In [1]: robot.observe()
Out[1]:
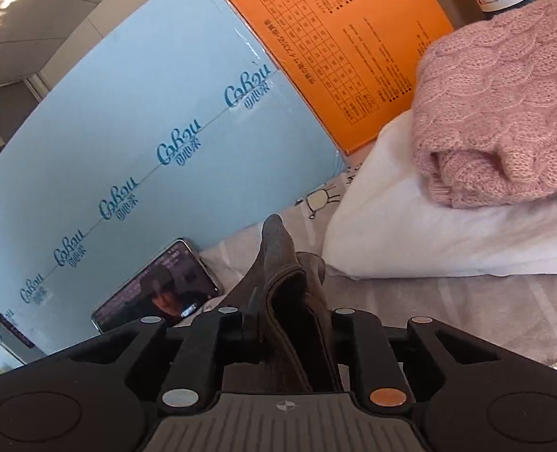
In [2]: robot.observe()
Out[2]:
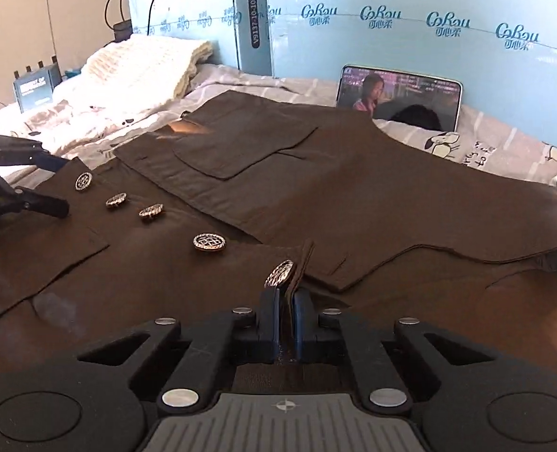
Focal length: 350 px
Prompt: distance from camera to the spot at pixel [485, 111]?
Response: 14.4 inches

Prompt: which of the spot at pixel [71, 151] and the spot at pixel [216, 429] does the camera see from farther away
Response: The spot at pixel [71, 151]

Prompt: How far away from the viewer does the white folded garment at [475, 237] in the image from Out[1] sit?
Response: 6.7 inches

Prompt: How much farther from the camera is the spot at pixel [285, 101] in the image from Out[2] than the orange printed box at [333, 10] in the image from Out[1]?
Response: 5.0 inches

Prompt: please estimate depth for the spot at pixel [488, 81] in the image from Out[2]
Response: 13.6 inches

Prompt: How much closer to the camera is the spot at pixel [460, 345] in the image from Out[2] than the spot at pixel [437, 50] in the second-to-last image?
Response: 4.9 inches

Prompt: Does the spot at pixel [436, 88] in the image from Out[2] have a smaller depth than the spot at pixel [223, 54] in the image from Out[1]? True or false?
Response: False

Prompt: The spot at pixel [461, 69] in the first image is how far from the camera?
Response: 7.1 inches

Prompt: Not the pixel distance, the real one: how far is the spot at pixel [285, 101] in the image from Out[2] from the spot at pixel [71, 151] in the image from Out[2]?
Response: 11.8 inches

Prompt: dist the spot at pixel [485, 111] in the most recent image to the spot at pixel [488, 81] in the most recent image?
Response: 1.5 inches

